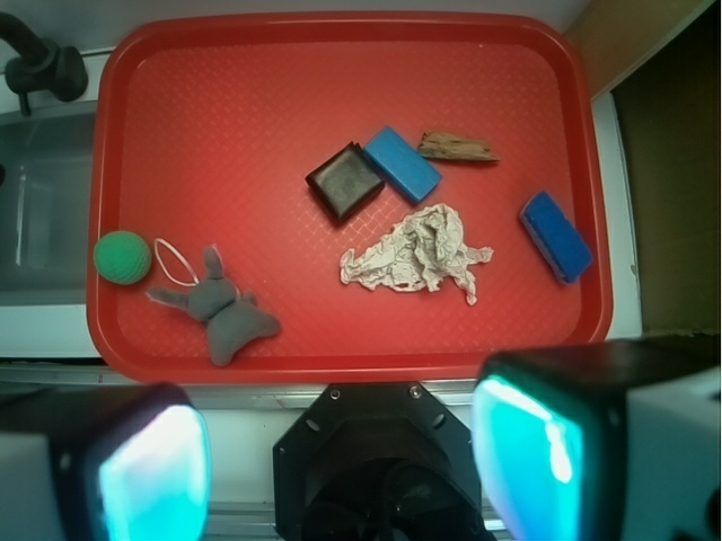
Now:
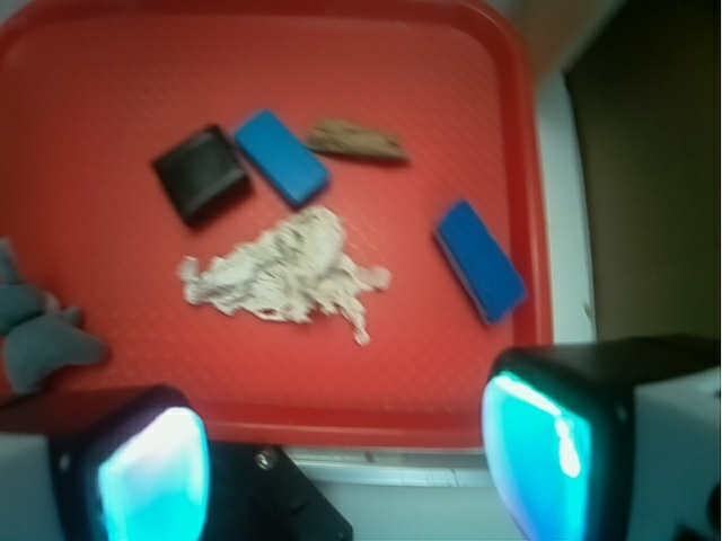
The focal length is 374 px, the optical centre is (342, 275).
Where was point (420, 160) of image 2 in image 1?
[505, 161]
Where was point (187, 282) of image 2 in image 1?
[343, 267]
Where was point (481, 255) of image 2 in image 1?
[558, 233]
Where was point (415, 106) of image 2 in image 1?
[498, 115]
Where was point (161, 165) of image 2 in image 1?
[314, 177]
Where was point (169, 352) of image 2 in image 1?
[331, 320]
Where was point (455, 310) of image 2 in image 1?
[538, 275]
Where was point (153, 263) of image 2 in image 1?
[311, 253]
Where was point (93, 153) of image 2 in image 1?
[248, 169]
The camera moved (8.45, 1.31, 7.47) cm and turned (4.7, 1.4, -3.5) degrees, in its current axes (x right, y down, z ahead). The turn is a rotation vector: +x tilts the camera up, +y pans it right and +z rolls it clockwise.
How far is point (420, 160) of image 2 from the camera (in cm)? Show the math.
Same point in image 1: (505, 161)
Lens distortion: small
With the camera's turn undone = (505, 161) rotated by (-4.7, -1.4, 3.5) degrees = (497, 204)
Shift in x = 497 − 420 = 77 px
Pixels from centre = 497 − 342 = 155 px
Depth = (focal length × move right − pixels from centre × move ahead) ÷ shift = (374 × 8.45 − 155 × 7.47) ÷ 77 = (3160.3 − 1157.85) ÷ 77 = 2002.45 ÷ 77 = 26.0 cm
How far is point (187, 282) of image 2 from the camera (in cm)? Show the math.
Same point in image 1: (343, 267)
Lens distortion: small
With the camera's turn undone = (343, 267) rotated by (-4.7, -1.4, 3.5) degrees = (333, 297)
Shift in x = 333 − 187 = 146 px
Pixels from centre = 333 − 342 = -9 px
Depth = (focal length × move right − pixels from centre × move ahead) ÷ shift = (374 × 8.45 − (-9) × 7.47) ÷ 146 = (3160.3 − (-67.23)) ÷ 146 = 3227.53 ÷ 146 = 22.1 cm
